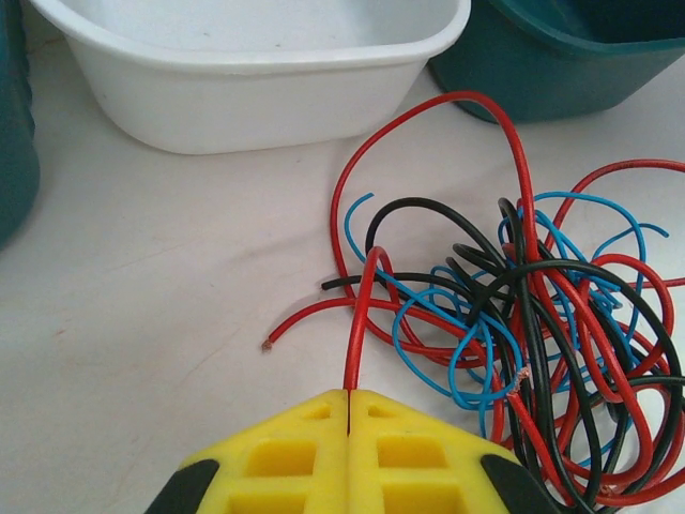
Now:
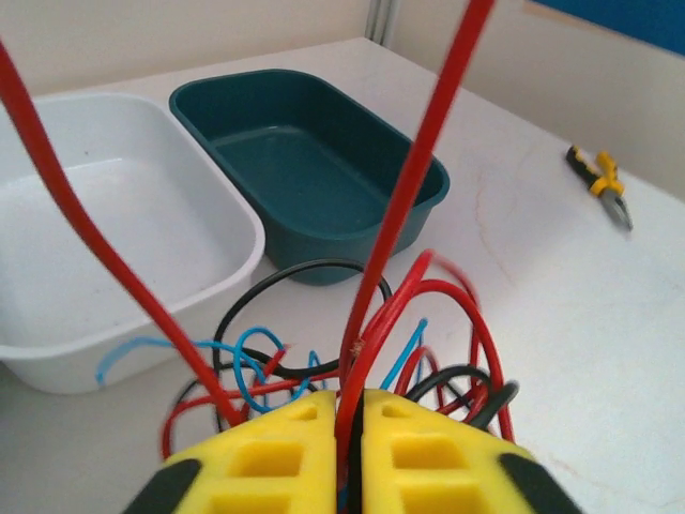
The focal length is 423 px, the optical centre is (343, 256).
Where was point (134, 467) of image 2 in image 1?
[227, 264]
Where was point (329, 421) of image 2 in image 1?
on the gripper
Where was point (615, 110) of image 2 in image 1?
out of view
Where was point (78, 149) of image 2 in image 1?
out of view
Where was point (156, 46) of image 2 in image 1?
out of view
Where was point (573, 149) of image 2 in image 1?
out of view
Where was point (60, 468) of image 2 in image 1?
[139, 235]
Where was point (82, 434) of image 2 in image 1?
[170, 203]
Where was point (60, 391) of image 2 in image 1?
[150, 139]
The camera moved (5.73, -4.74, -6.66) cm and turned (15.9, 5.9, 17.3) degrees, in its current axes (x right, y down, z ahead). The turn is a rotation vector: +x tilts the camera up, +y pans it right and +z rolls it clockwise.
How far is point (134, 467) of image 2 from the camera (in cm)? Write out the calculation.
Match in image 1: (227, 264)
Lens distortion: small
Corrected for the turn = (227, 264) rotated by (-15.9, -5.9, -17.3) degrees = (198, 431)
Shift in x = 198 - 134 = 64 px
Pixels from centre = 198 - 343 = -145 px
Depth = (focal length × move right - pixels from centre × move ahead) / shift = (423 × 5.73 - (-145) × (-6.66)) / 64 = (2423.79 - 965.7) / 64 = 1458.09 / 64 = 22.8 cm
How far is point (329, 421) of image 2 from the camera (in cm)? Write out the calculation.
Match in image 1: it moves with the camera, so can't triangulate
Depth ≈ 7.6 cm
